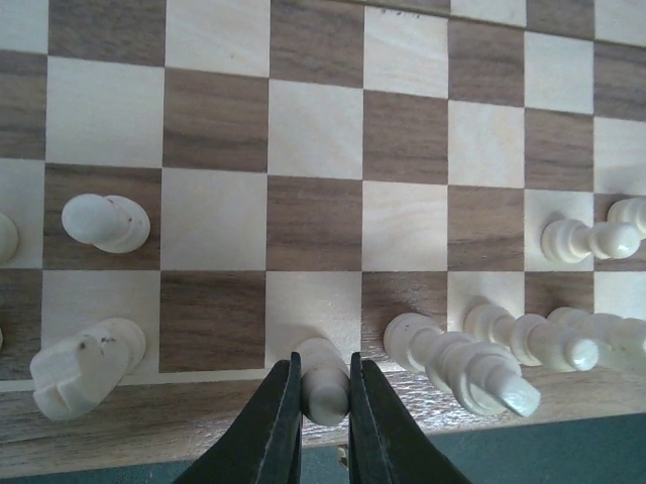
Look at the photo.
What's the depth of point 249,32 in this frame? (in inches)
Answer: 4.8 inches
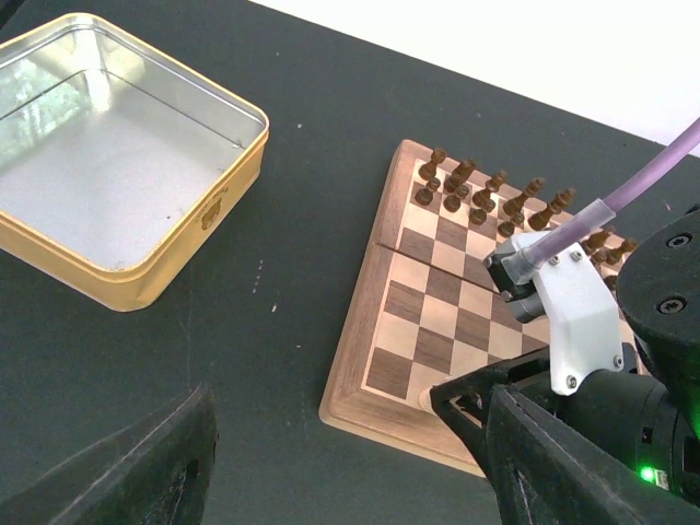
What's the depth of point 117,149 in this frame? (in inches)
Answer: 13.9 inches
